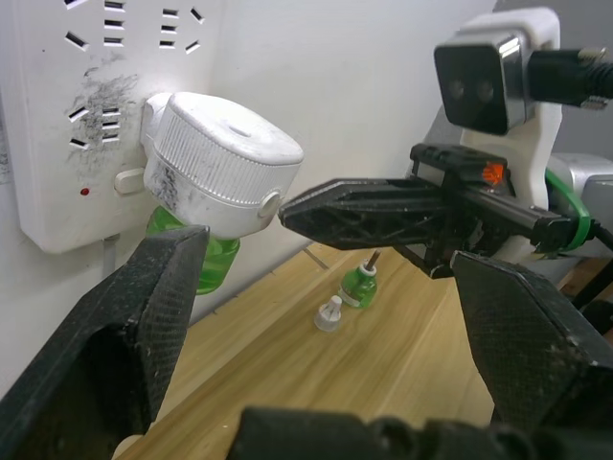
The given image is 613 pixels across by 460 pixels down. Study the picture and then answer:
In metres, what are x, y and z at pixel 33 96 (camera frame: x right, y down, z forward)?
(-0.097, -0.047, 0.134)

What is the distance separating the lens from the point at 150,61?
6.45 inches

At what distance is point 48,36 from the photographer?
128 mm

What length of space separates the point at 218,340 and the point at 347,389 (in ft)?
0.435

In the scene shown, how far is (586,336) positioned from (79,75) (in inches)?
6.86

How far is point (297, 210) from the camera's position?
15.3cm

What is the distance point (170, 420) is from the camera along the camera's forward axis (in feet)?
0.990

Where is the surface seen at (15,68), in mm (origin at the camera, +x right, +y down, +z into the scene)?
(-96, -53, 126)

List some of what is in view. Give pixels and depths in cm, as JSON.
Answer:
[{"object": "small white cap", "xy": [329, 312], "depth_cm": 41.8}, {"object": "bare-wick green bottle", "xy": [359, 284], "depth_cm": 46.5}]

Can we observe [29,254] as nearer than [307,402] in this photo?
Yes

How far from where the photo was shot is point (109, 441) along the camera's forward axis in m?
0.064

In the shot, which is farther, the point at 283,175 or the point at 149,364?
the point at 283,175

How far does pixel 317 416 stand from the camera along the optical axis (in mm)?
47

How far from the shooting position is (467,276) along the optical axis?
97mm

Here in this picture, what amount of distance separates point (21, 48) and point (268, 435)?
14.6 centimetres

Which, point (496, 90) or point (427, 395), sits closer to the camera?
point (496, 90)

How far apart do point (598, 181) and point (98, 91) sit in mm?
249

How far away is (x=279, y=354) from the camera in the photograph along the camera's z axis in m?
0.370
